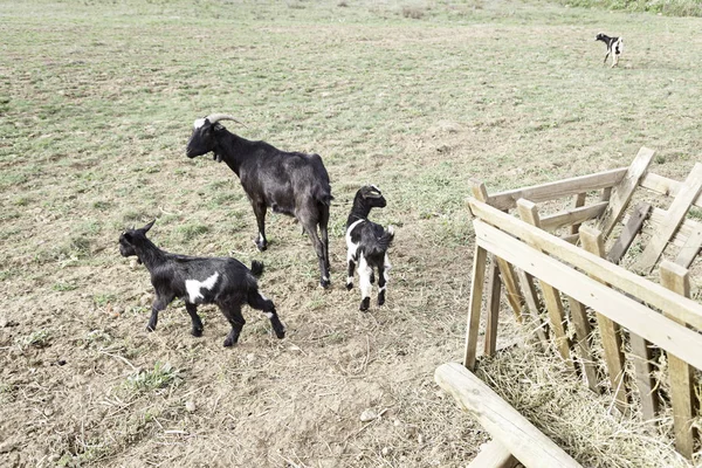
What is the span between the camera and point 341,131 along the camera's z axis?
33.2ft

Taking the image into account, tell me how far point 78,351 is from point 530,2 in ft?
122

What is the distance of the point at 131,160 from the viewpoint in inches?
340

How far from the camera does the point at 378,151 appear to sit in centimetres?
904

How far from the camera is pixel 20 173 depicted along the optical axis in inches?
312

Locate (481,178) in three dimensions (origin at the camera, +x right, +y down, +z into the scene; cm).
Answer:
(202, -86, 791)

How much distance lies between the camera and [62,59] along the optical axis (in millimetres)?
14789

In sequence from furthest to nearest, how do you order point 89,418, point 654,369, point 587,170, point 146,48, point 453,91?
point 146,48 > point 453,91 > point 587,170 > point 89,418 > point 654,369

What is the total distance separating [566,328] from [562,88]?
1157cm

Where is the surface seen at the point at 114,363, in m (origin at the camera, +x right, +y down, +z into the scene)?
(-1.95, 1.06, 4.21)

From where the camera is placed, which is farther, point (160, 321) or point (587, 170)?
point (587, 170)

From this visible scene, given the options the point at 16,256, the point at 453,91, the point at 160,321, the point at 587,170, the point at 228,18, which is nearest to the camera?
the point at 160,321

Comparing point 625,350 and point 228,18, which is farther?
point 228,18

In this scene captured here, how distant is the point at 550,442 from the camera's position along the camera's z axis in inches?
113

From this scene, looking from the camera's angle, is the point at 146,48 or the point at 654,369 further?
the point at 146,48

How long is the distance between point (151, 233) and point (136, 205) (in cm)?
100

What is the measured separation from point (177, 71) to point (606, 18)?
23984mm

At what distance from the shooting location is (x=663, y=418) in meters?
2.88

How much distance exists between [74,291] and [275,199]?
222 centimetres

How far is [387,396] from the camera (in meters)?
3.82

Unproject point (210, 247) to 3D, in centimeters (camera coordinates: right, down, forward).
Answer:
(-165, 16, 599)

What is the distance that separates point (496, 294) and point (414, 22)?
81.4ft

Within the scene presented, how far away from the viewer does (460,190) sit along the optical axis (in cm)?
739
